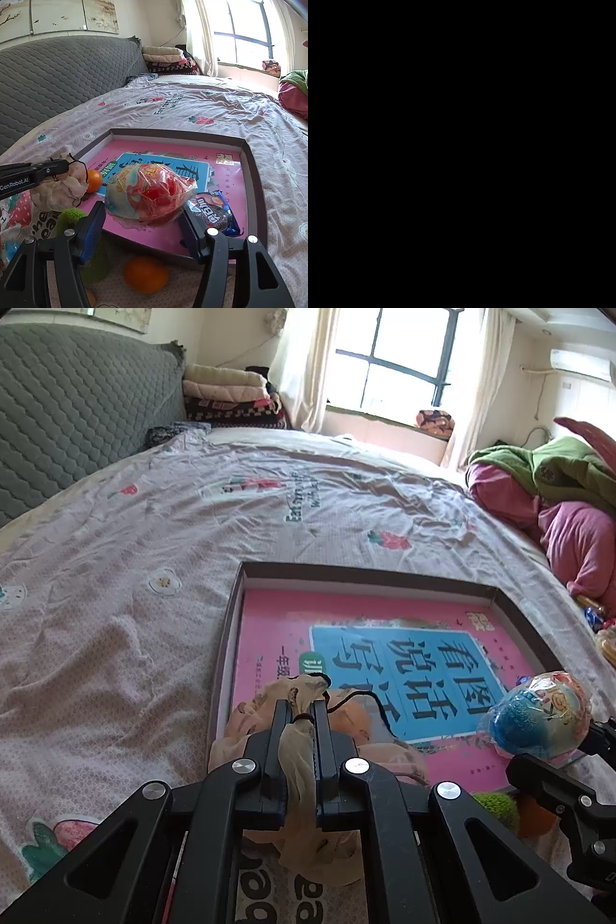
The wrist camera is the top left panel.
est. distance the shallow grey box located at column 253, row 166 to the pouch located at column 60, row 192 (centimetres): 26.2
3D dist the pink book located at column 226, row 180 to the plastic-wrapped toy egg located at column 150, row 192 (centimetres): 15.7
far object the plastic-wrapped toy egg located at column 150, row 192 vs the pink book located at column 226, row 180: pink book
